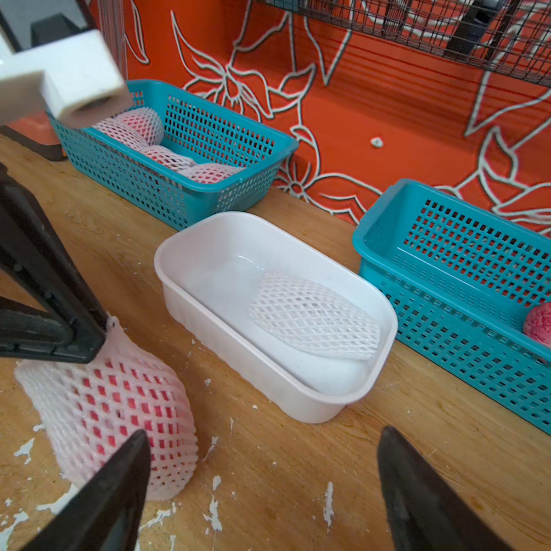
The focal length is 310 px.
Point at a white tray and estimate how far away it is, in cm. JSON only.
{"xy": [212, 261], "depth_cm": 41.2}
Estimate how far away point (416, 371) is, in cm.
36.4
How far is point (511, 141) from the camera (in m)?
0.443
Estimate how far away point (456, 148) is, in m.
0.482
